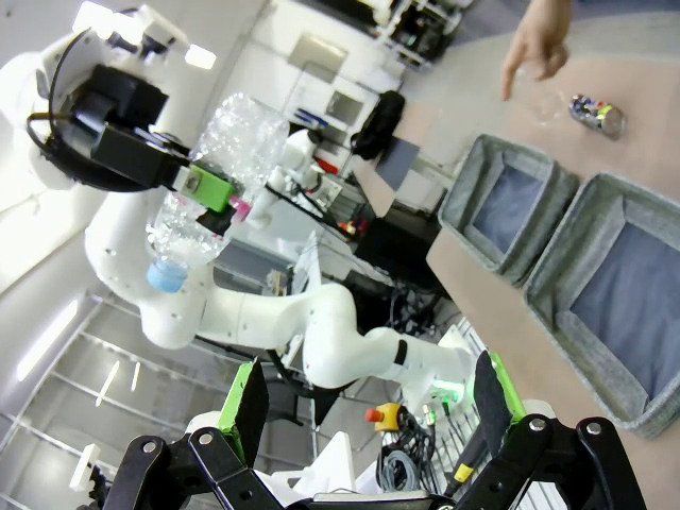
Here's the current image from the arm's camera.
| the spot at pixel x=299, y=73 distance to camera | 5.09 m |
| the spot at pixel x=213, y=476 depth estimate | 0.09 m |
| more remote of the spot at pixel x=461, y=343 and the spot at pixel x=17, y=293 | the spot at pixel x=17, y=293 |
